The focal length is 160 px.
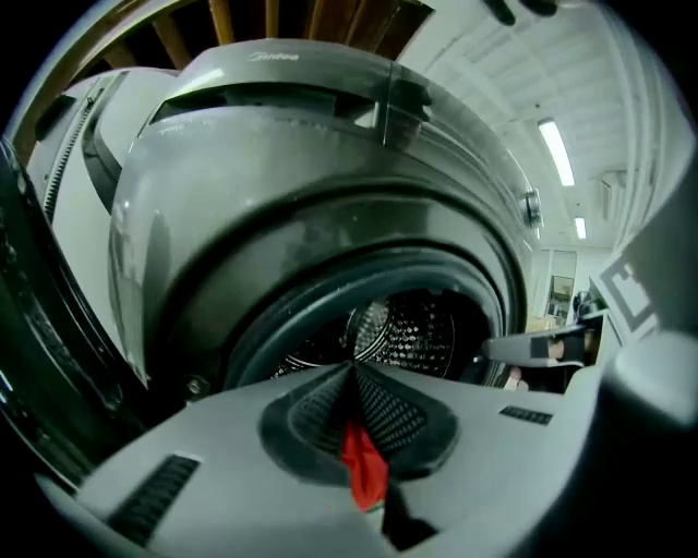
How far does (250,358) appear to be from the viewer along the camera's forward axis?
104 mm

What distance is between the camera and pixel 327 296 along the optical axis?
0.111 m

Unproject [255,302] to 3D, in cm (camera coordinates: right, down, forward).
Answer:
(-6.4, 1.5, 10.4)

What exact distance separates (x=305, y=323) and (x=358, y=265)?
54mm

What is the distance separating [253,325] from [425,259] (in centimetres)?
13.8

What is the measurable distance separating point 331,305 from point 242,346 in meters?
0.073

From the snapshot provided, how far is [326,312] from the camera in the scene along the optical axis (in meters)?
0.112

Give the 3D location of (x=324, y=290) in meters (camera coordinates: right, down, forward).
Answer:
(-0.017, 0.007, 0.110)

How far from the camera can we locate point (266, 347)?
106mm

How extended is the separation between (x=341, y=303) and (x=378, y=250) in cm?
4.7

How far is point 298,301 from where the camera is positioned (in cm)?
10.8

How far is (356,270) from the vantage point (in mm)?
113

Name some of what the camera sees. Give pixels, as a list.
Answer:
- red cloth (366, 470)
- open drum (410, 328)

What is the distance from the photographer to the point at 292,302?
10.8 centimetres

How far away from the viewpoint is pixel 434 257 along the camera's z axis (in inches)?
4.87
